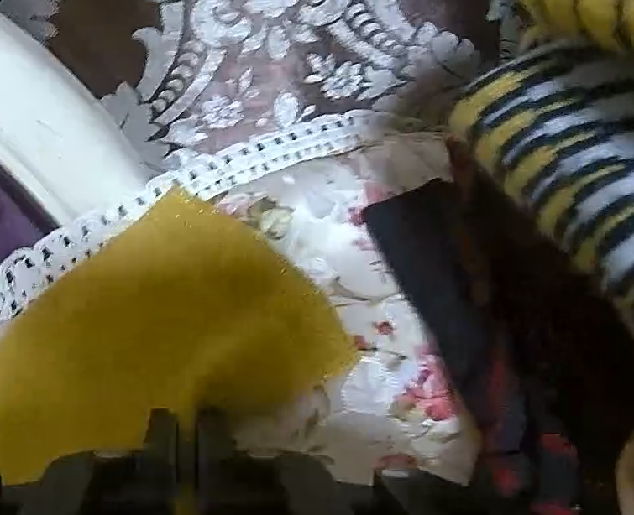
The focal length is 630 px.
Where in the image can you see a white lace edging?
(11,278)

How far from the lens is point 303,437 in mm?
143

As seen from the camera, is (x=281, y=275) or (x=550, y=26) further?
(x=281, y=275)

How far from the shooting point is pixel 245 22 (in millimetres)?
211

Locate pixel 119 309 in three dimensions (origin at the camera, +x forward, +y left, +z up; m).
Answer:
(0.160, 0.052, -0.014)

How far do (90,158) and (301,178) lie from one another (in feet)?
0.246

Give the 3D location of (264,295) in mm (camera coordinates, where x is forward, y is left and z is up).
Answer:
(167, 14, -10)

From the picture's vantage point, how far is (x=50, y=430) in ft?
0.464

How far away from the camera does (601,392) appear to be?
4.71 inches

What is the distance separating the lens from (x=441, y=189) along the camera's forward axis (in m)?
0.190

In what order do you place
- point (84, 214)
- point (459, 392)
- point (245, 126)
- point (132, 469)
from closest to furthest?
point (132, 469)
point (459, 392)
point (84, 214)
point (245, 126)

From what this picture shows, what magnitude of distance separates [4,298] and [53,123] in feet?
0.209

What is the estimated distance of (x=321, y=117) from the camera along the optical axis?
0.770 ft

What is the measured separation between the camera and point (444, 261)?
17.2 centimetres

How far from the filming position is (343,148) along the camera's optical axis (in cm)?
22.1

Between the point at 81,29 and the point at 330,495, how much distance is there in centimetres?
18.1

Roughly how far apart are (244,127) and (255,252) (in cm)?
7.6

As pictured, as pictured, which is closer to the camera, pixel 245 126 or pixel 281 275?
pixel 281 275
